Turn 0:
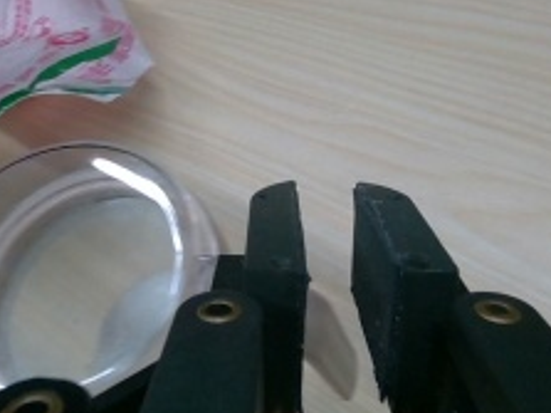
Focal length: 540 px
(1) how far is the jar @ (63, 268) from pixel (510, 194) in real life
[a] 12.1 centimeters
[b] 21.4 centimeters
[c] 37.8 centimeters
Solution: [b]
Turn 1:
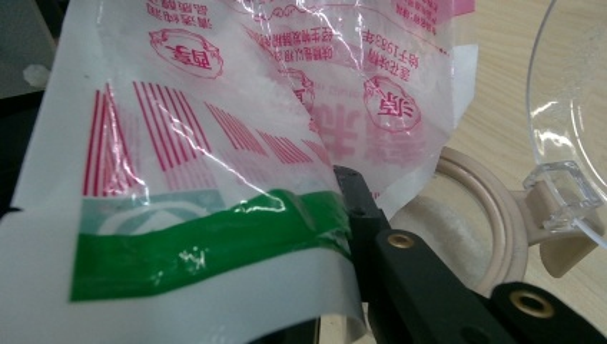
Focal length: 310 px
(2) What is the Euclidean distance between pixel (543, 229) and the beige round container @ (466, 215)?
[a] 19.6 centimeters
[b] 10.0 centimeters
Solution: [b]
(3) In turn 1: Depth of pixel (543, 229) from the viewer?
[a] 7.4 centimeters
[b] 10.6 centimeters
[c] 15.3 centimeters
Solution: [b]
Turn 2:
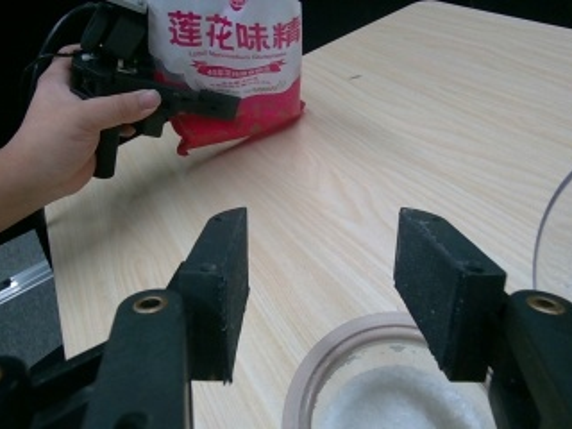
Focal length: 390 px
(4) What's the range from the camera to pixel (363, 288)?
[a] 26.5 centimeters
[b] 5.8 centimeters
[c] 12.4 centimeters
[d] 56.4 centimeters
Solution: [a]
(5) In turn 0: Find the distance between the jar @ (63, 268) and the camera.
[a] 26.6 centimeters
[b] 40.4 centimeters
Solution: [a]
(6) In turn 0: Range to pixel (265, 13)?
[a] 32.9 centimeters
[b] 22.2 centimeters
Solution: [a]
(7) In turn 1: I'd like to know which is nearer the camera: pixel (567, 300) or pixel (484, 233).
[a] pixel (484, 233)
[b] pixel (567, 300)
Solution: [b]
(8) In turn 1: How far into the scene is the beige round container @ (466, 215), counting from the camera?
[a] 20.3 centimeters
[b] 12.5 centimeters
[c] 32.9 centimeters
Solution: [a]
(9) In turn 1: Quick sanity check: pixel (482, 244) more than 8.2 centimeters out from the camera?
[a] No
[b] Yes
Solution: [b]
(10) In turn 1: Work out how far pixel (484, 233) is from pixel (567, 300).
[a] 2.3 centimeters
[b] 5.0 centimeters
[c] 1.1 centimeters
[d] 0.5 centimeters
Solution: [b]
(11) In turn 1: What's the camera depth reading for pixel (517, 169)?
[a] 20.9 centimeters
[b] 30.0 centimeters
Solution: [a]
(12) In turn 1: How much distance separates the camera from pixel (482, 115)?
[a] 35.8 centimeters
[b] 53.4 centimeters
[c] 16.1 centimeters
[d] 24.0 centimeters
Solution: [d]
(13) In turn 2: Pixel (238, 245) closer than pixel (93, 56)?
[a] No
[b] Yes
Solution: [b]
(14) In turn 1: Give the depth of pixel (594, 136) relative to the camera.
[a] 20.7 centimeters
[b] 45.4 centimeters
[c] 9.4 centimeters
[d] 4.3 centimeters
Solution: [a]
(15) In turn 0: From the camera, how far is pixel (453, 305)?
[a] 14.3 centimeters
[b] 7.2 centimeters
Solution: [b]
